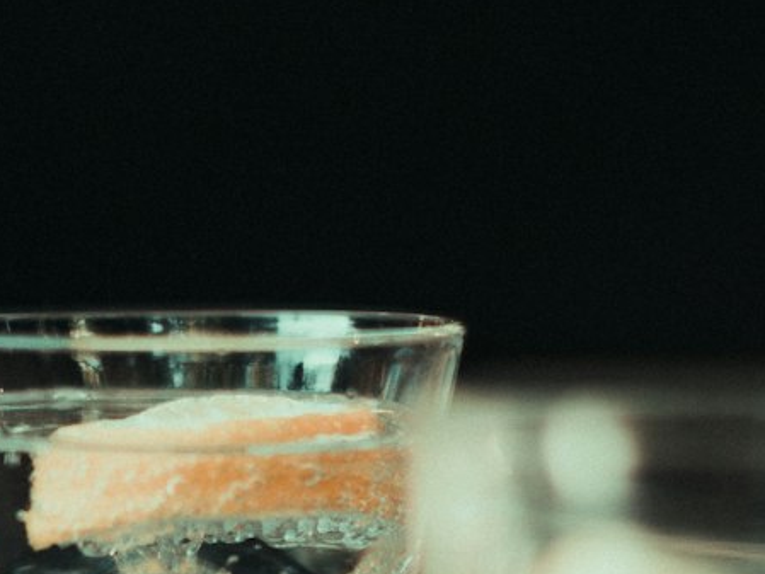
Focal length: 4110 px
How far does the camera sit from the floating orange wedge at 215,467?
(A) 1003 mm (B) 539 mm
(B)
